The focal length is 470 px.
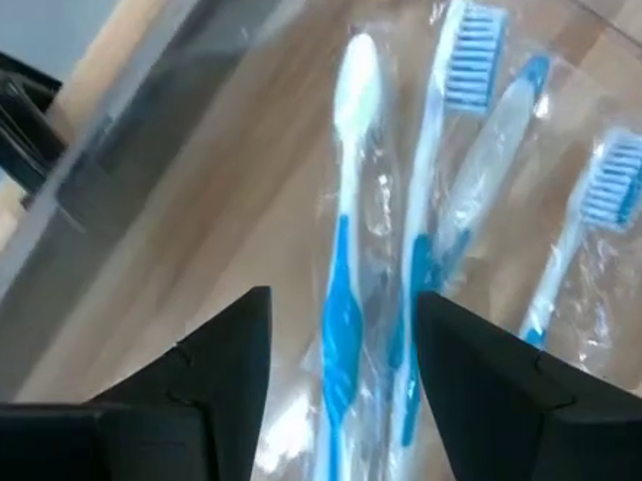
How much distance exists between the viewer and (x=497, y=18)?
13.6 centimetres

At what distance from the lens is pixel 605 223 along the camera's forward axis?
0.144 metres

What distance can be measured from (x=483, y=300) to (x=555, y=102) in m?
0.065

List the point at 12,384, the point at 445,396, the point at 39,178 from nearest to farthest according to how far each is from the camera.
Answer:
the point at 445,396, the point at 39,178, the point at 12,384

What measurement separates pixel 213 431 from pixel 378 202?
0.088 metres

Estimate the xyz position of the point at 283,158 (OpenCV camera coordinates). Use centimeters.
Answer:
(-1.1, -2.5, 14.1)

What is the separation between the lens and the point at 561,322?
5.63 inches

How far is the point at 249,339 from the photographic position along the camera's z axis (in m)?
0.080

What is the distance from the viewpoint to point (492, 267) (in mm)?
142

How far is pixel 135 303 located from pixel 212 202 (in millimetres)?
39

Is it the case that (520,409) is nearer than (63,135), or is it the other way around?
(520,409)

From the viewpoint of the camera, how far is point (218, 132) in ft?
0.458

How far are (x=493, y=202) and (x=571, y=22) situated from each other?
0.063 m

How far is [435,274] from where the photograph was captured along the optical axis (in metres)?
0.133

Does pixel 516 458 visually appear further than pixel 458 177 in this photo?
No

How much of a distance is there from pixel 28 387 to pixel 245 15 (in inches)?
5.10

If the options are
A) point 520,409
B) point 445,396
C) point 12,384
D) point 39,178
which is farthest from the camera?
point 12,384

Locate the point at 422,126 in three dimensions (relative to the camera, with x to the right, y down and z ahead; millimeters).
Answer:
(30, -33, 138)

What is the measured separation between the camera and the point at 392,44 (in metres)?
0.142

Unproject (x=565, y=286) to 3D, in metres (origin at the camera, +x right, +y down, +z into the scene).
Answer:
(0.073, 0.014, 0.143)

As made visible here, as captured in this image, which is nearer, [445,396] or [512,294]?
[445,396]

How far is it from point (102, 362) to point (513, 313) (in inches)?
4.95

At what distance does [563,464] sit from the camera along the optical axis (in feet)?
0.186
